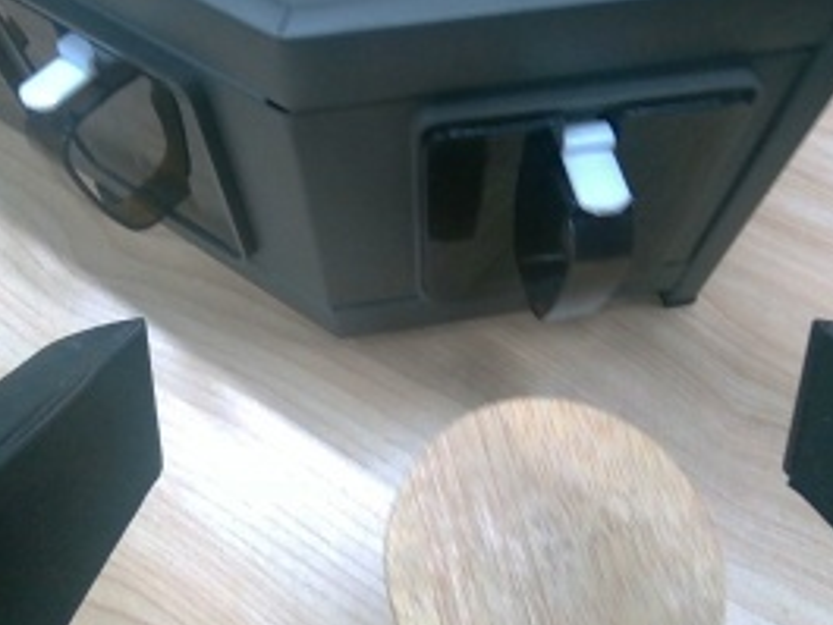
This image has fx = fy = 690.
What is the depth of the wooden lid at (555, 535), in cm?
13.8
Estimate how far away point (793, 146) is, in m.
0.186
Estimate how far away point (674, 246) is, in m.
0.223
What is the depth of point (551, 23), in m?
0.139
